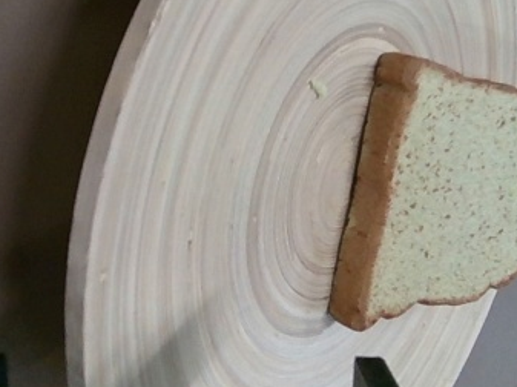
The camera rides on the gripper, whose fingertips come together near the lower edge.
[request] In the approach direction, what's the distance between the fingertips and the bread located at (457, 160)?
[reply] 0.106 m
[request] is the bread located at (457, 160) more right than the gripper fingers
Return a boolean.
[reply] true
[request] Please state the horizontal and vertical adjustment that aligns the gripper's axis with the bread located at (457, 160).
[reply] right 0.117 m / up 0.046 m
